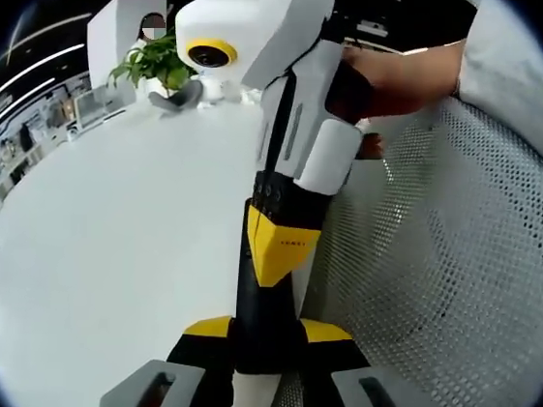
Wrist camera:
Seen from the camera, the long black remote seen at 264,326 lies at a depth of 9.2 centimeters.
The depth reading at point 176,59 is 47.1 centimeters.
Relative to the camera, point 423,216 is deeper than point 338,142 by 3.7 centimeters.
